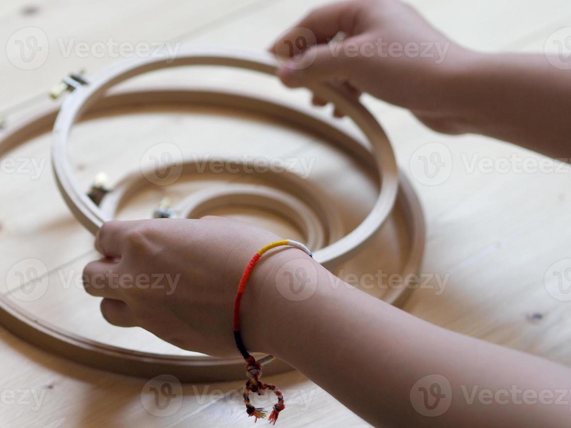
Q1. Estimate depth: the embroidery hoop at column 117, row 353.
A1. Depth: 60.5 cm.

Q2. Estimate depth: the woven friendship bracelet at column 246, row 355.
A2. Depth: 55.4 cm.

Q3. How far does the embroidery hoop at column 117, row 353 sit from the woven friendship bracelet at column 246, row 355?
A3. It comes to 7.8 cm.

